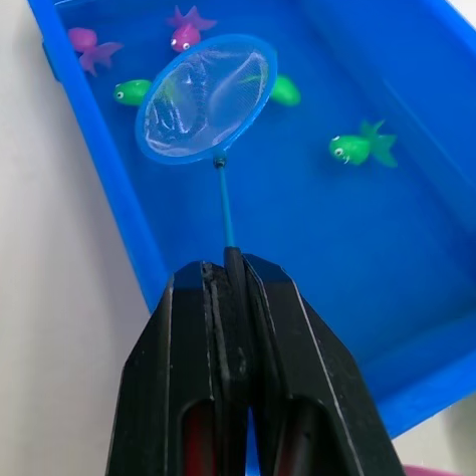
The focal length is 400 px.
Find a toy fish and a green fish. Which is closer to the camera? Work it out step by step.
Toy fish: pixel (98, 54), depth ≈ 24.4 cm
Green fish: pixel (352, 150), depth ≈ 21.4 cm
Comparison: 21.4 < 24.4
Answer: green fish
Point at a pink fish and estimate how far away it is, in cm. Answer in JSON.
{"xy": [188, 24], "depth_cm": 24.9}
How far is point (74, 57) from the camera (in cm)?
19.4
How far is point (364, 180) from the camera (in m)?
0.220
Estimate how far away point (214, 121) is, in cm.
18.7
